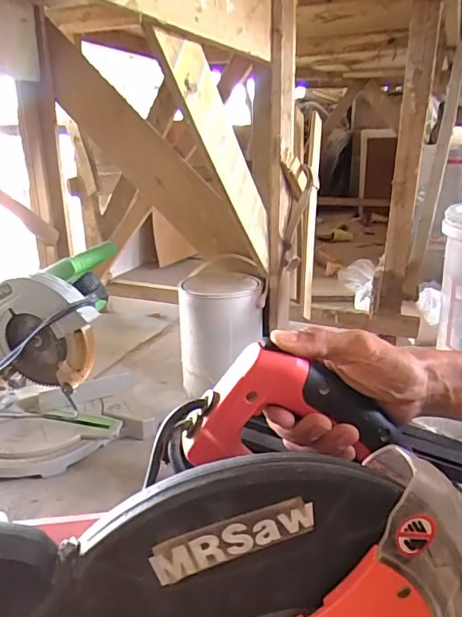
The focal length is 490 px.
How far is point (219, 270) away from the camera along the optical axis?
105.5cm

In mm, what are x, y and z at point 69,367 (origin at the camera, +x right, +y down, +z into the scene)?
(-268, 98, 808)

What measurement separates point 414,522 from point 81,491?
61.6 cm

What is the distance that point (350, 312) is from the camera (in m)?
1.151

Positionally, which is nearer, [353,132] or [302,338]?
[302,338]

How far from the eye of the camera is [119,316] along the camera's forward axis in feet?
4.767

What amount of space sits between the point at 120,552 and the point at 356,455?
0.184 metres

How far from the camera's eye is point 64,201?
1.177 m

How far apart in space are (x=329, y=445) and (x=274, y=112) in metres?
0.666

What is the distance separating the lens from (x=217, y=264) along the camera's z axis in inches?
41.90

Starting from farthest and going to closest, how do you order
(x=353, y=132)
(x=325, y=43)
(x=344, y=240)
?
1. (x=353, y=132)
2. (x=344, y=240)
3. (x=325, y=43)

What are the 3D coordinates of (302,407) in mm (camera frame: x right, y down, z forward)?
(51, 70, 344)

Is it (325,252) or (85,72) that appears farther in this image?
(325,252)

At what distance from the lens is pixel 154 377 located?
108.8 centimetres

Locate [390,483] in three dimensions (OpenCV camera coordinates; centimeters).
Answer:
(8.9, 9.8, 27.2)

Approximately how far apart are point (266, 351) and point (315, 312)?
33.63 inches

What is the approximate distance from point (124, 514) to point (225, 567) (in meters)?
0.063

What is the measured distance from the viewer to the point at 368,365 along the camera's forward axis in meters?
0.341

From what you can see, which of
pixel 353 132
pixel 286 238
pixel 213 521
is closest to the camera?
pixel 213 521

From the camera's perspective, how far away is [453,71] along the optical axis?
4.111ft

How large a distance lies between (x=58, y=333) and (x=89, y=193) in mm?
644

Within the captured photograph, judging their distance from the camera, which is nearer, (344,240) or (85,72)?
(85,72)

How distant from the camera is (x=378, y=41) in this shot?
1356mm
